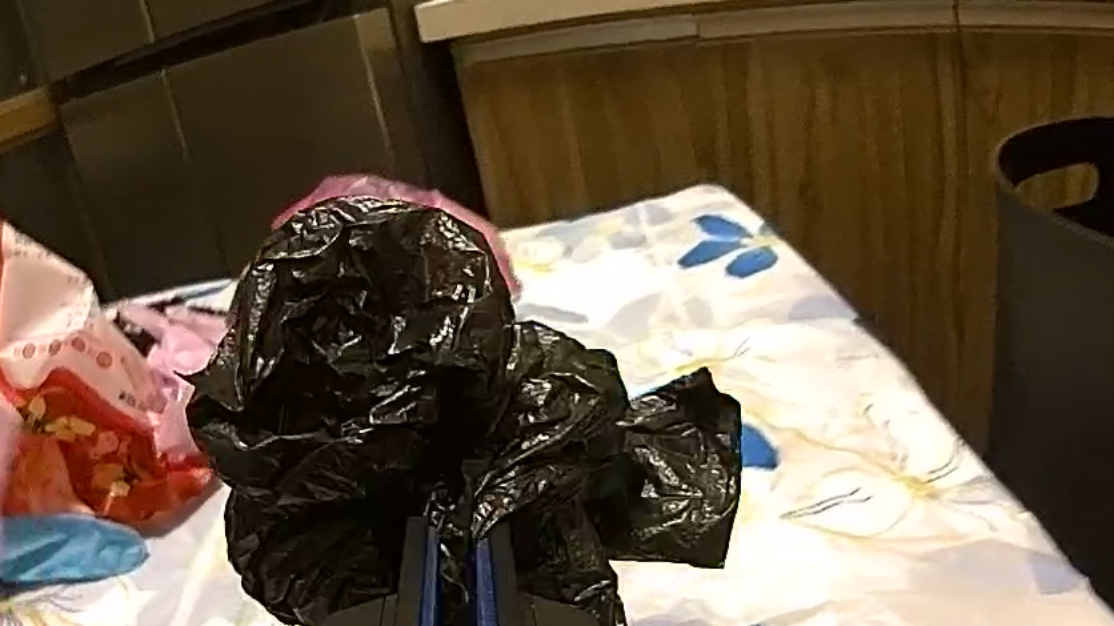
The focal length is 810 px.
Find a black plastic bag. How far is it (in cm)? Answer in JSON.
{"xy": [379, 386], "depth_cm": 12.5}
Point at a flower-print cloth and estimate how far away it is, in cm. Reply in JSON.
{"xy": [918, 578], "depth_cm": 20.1}
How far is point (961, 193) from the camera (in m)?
0.74
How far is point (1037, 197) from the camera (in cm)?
33.3
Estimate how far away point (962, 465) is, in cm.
25.0
